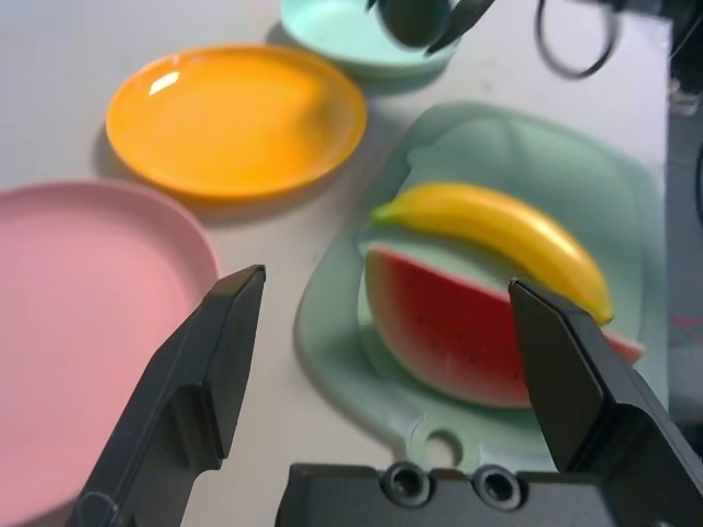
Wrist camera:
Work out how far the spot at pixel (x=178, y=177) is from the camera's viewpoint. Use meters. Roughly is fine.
0.31 m.
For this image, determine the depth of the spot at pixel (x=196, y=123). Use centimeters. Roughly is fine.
36 cm.
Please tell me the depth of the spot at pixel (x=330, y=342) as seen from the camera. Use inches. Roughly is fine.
10 in.
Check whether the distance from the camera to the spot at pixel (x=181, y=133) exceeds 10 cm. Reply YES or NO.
YES.
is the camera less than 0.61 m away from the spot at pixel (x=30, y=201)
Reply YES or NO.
YES.
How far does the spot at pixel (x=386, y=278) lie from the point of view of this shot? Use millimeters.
203 mm.
